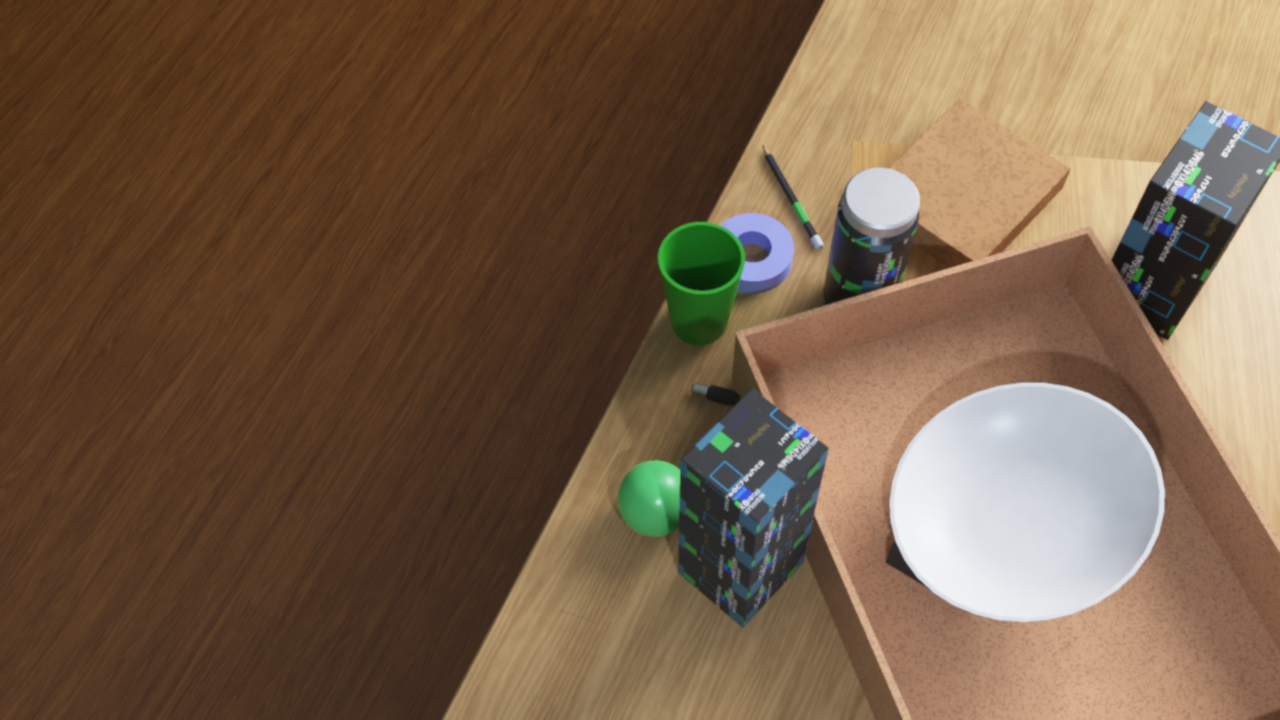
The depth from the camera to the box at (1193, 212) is 40.9 in.
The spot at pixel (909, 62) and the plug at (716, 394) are 15.8 in apart.
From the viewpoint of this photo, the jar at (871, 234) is 41.7 in away.
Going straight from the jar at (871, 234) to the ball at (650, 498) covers 10.0 in.
